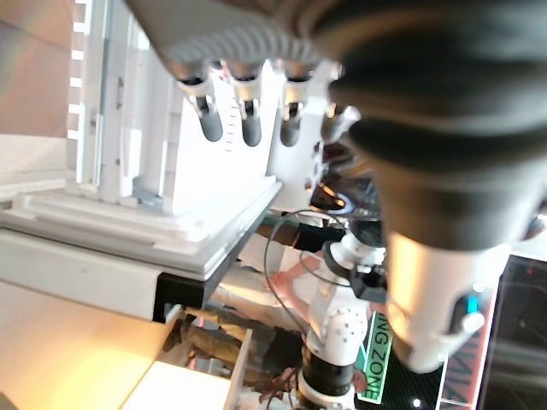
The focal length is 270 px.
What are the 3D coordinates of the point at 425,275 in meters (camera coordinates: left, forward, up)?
(-0.044, 0.081, -0.017)

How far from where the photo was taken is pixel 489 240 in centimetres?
6.6

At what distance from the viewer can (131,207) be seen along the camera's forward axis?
288 mm

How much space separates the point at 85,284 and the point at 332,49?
0.255 m

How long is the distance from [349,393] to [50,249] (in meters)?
0.362

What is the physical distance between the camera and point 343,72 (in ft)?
0.212

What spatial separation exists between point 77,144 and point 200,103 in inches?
8.68

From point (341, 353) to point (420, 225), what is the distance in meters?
0.284

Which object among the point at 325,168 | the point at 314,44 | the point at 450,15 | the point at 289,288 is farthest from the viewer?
the point at 289,288

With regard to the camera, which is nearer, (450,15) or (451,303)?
(450,15)

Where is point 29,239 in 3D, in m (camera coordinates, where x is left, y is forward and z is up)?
(0.223, 0.236, -0.018)

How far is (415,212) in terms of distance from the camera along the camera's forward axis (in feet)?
0.226

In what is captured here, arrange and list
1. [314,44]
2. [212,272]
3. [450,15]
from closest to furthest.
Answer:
[450,15], [314,44], [212,272]

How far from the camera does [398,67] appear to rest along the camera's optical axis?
5.3 centimetres

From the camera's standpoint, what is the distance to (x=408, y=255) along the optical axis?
0.081m

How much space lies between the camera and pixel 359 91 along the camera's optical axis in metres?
0.061

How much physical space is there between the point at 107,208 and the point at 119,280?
0.099m

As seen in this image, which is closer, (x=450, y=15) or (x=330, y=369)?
(x=450, y=15)

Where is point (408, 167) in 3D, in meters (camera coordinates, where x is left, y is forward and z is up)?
(-0.030, 0.061, 0.012)

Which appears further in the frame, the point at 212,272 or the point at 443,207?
the point at 212,272

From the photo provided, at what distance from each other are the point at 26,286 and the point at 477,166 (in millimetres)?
334

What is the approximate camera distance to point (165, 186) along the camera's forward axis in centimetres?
26.9

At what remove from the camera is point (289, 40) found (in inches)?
2.90
